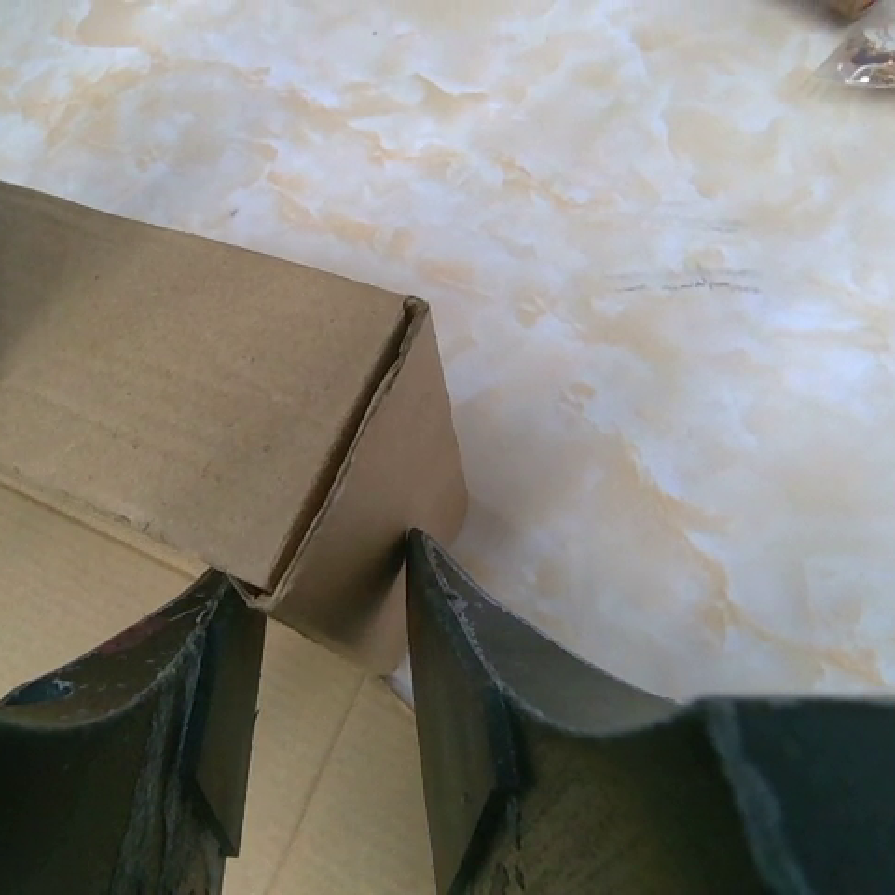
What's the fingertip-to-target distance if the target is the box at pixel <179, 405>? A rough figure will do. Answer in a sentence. The separation between the fingertips and the box at pixel <179, 405> measures 5cm.
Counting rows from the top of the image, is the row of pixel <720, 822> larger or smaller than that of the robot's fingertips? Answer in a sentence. The row number is larger for pixel <720, 822>.
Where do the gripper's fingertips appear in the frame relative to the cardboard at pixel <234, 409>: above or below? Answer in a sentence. In the frame, the gripper's fingertips are below the cardboard at pixel <234, 409>.
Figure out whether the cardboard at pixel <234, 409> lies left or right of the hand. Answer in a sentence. With respect to the fingers, the cardboard at pixel <234, 409> is located on the left.
